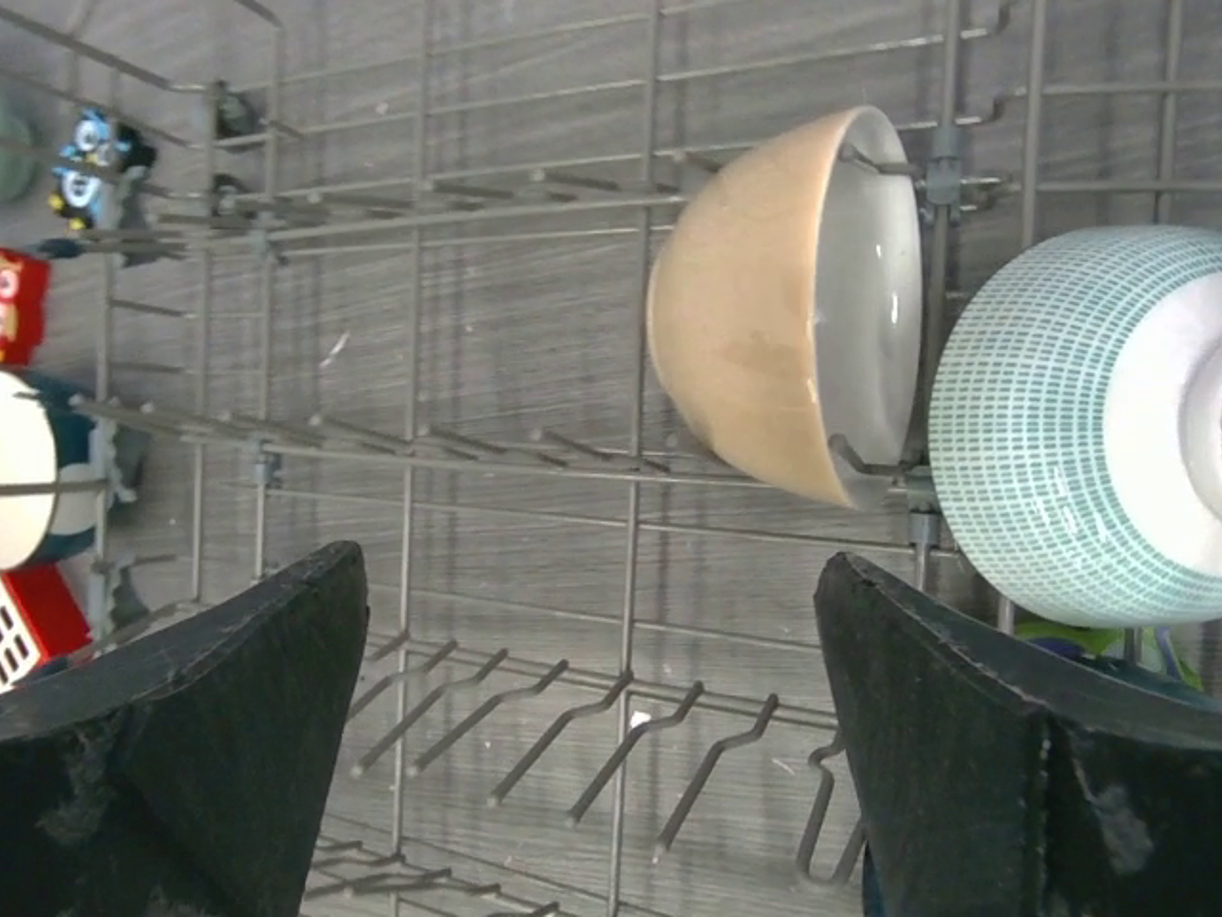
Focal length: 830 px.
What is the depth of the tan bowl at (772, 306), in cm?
22.3
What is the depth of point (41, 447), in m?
0.438
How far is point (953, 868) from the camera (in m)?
0.093
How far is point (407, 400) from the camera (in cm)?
41.2
